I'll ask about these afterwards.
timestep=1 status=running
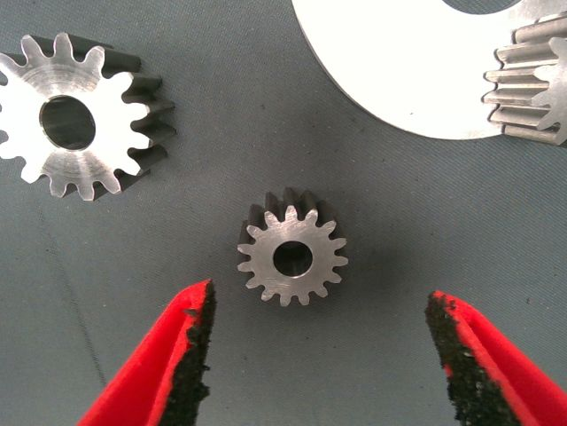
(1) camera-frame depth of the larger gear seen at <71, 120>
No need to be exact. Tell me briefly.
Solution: Somewhere near 4 inches.
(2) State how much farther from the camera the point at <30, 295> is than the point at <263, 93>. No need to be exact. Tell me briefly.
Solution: By about 1 inch.
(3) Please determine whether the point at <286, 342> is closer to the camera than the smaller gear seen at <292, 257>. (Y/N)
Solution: N
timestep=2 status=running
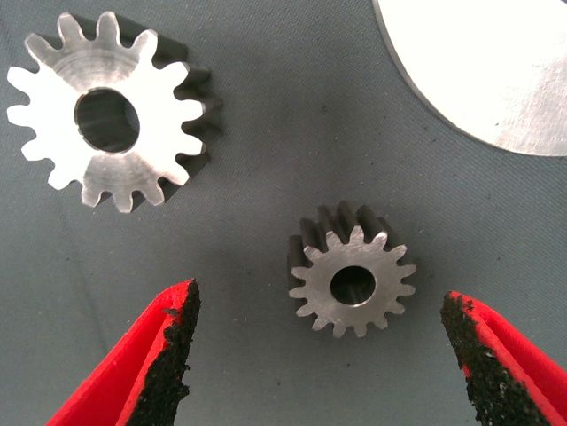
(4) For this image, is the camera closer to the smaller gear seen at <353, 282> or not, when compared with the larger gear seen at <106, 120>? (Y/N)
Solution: N
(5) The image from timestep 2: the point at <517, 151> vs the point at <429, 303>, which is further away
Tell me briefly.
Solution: The point at <429, 303> is the more distant one.
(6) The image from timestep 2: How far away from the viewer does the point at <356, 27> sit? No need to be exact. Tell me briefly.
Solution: It's 4 inches away.
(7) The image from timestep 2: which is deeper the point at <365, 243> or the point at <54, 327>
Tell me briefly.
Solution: That would be the point at <54, 327>.
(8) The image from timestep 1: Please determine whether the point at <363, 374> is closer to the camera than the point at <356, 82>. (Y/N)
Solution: N
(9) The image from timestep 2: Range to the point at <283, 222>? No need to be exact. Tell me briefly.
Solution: Approximately 5 inches.
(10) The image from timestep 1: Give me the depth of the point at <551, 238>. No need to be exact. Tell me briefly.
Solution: The camera is 6 inches from the point at <551, 238>.
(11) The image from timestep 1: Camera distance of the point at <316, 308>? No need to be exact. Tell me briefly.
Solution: It's about 7 inches away.
